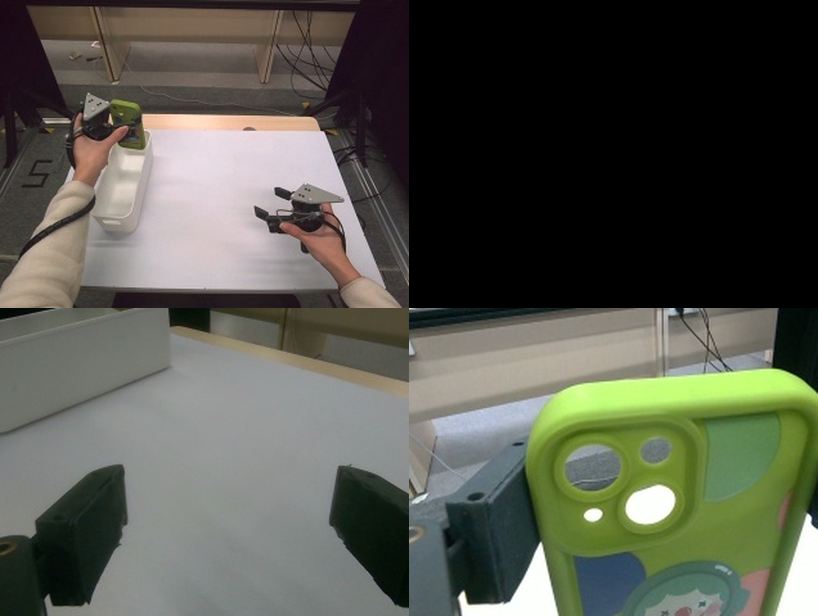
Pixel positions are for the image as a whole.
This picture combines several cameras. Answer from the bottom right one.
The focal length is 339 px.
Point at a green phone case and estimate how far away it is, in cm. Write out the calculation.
Location: (678, 499)
Edges: (531, 492), (812, 492)
Size in pixels = 812 - 531 = 281 px
True size ~ 7.3 cm
Distance from the camera = focal length * true size / size in pixels = 339 * 7.3 / 281 = 8.8 cm
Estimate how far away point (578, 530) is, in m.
0.085
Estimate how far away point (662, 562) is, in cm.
9.4
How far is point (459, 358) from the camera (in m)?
1.294
